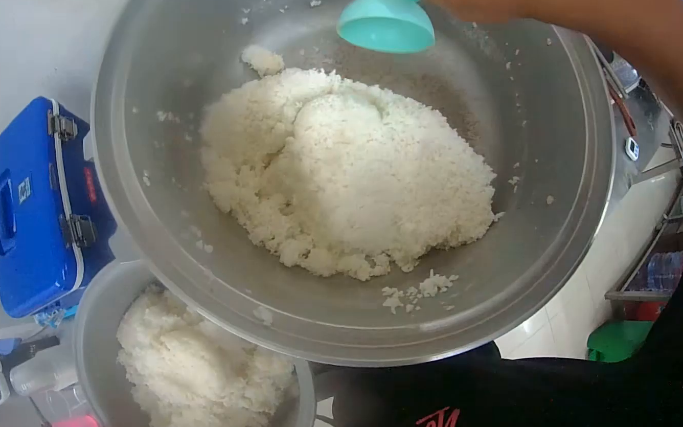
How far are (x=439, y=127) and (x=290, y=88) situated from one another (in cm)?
17.2

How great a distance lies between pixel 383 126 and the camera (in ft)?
1.037

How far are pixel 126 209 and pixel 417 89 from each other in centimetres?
40.7

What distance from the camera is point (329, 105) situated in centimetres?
31.1

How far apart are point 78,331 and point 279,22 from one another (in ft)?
1.798

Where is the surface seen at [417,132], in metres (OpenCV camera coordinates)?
(0.083, -0.086, 0.323)

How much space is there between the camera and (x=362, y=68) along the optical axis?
43.0cm

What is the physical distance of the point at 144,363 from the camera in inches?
13.11

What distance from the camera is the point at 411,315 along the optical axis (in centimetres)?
21.5

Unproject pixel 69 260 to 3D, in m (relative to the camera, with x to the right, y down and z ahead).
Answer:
(-0.340, 0.066, 0.283)

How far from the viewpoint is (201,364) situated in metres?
0.333

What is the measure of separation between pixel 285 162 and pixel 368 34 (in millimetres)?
162

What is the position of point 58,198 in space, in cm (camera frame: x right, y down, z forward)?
(-37.4, -1.4, 29.1)

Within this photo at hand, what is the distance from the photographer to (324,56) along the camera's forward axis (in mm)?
434

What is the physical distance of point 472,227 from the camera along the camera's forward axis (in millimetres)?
344

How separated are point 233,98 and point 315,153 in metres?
0.124

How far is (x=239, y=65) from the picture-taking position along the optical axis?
0.406 metres

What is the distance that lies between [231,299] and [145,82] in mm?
231
